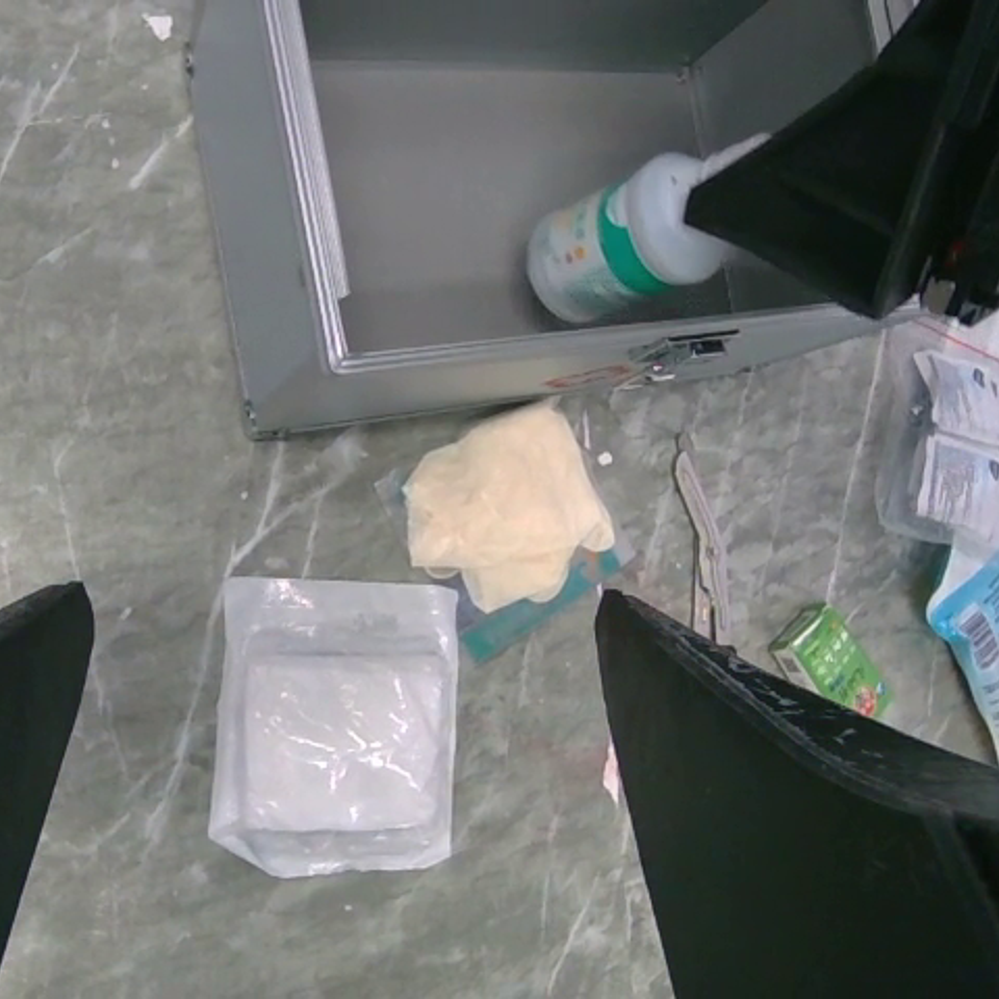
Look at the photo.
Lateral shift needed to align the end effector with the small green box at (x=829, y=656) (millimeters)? Right 215 mm.
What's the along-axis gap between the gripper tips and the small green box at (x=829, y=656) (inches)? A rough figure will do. 5 in.
